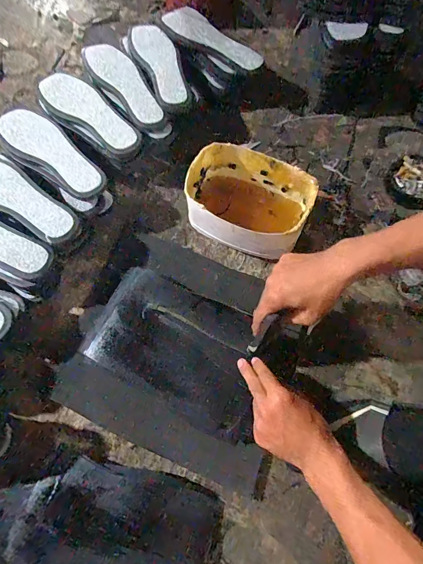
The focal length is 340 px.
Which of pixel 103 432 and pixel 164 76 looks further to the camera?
pixel 164 76

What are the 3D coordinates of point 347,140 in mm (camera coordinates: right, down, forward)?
(281, -292, 709)

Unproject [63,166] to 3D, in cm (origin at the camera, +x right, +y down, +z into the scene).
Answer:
(-24.4, -19.1, 56.9)

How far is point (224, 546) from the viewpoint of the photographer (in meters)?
0.462

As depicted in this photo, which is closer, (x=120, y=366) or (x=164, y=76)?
(x=120, y=366)

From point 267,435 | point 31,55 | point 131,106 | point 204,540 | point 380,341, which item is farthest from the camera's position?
point 31,55

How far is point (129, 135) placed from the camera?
0.601m

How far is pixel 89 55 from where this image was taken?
2.132 ft

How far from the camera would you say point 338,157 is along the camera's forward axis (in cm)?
68.8

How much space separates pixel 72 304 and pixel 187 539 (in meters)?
0.366

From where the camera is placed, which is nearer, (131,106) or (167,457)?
(167,457)

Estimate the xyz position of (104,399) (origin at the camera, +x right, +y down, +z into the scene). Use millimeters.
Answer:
(-160, 175, 512)

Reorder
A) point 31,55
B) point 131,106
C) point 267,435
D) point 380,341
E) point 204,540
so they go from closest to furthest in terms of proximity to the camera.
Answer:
1. point 267,435
2. point 204,540
3. point 380,341
4. point 131,106
5. point 31,55

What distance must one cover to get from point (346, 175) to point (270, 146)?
161 millimetres

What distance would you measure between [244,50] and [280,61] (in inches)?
8.92

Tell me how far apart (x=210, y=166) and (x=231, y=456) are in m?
0.455

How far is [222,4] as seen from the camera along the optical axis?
2.531 ft

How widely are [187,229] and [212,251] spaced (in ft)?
0.208

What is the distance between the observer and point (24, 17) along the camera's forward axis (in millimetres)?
859

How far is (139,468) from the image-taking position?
495mm

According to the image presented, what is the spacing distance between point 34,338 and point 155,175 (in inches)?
13.65

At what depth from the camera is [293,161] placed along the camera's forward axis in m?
0.690

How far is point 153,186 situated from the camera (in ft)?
2.124
